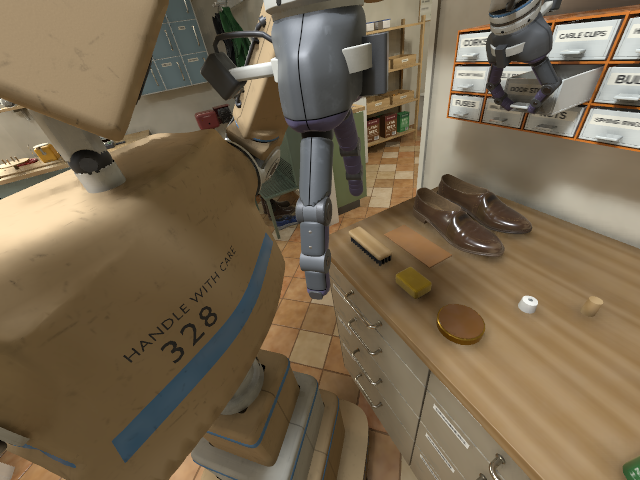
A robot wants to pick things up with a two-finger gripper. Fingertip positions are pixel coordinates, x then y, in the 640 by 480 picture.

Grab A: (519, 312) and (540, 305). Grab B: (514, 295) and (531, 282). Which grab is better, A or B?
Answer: A

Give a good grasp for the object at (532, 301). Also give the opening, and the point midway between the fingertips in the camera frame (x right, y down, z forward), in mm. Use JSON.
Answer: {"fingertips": [[513, 300], [542, 312]], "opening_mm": 50, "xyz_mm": [424, 136, 548]}

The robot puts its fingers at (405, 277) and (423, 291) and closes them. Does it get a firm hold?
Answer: No

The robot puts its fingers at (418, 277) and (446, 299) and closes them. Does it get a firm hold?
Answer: No

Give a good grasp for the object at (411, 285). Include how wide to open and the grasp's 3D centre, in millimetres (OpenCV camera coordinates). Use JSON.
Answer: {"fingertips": [[405, 300], [434, 284]], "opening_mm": 85, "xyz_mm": [230, 119, 612]}

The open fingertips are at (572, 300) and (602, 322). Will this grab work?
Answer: Yes

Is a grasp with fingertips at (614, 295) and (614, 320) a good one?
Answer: No

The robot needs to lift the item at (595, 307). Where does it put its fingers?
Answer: [[575, 303], [603, 316]]

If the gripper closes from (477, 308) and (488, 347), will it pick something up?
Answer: No

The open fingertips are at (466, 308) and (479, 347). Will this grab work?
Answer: Yes

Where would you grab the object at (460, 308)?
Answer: [[432, 316], [471, 349]]

